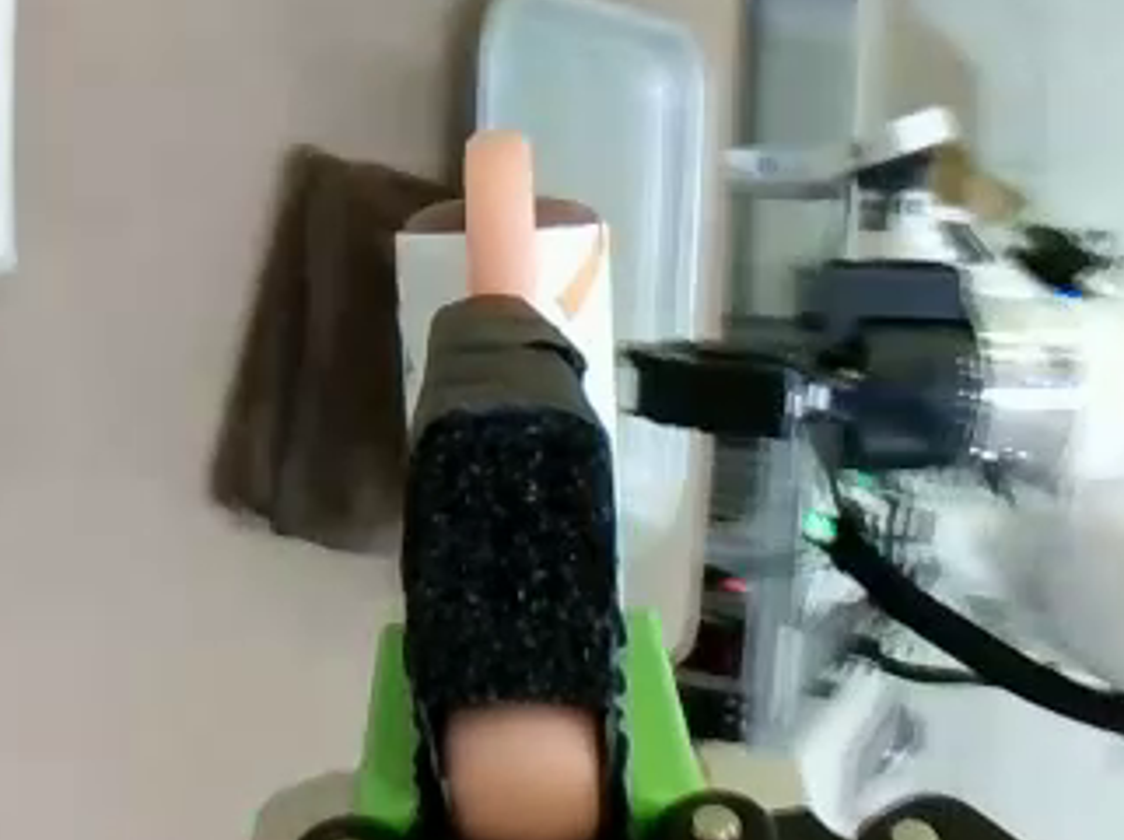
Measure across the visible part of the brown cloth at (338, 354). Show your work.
True size ≈ 17.3 cm
Edge pixels: (296, 538), (381, 170)
Size in the image = √((381 − 296)² + (538 − 170)²) = 378 px
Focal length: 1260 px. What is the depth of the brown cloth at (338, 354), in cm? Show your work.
Distance = focal length × true size ÷ size in the image = 1260 × 17.3 ÷ 378 = 57.7 cm
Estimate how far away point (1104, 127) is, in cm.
322.1
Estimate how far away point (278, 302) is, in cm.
52.8
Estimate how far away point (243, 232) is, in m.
0.51
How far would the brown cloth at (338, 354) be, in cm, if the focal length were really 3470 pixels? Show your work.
Distance = focal length × true size ÷ size in the image = 3470 × 17.3 ÷ 378 = 158.8 cm
